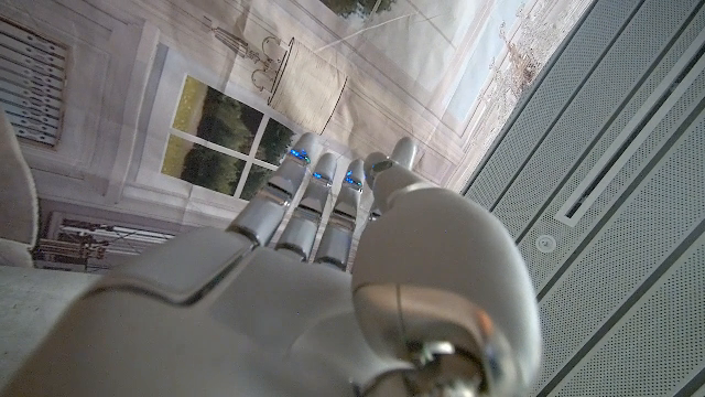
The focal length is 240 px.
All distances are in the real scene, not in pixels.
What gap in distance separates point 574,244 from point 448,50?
1.008m

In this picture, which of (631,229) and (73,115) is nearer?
(73,115)

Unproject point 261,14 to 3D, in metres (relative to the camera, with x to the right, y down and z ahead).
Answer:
(-0.140, -0.262, 0.362)

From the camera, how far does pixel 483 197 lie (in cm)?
137.7

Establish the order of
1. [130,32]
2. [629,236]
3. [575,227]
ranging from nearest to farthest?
[130,32], [629,236], [575,227]

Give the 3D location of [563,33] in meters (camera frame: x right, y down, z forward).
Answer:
(0.485, -0.376, 0.575)

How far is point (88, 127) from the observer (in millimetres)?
362

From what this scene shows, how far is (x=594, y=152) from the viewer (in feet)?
3.445

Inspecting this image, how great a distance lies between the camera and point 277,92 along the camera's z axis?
425 millimetres

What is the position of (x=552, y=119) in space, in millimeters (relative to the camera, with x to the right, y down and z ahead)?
(972, -402, 1216)

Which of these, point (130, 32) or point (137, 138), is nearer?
point (130, 32)

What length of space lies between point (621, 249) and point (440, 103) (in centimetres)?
96.4

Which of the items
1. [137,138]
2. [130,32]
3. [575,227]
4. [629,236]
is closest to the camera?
[130,32]

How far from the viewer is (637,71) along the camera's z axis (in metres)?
1.020

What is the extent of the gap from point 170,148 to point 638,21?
1794 mm

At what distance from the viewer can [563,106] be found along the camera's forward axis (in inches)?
47.02

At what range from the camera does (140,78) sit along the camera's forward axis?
1.181ft

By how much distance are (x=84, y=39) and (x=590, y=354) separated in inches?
58.68

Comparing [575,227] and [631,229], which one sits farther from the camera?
[575,227]

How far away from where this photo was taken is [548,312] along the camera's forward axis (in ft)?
3.301

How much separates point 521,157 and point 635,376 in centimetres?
89.0

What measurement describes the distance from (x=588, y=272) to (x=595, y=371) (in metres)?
0.315

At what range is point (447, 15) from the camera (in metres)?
0.408
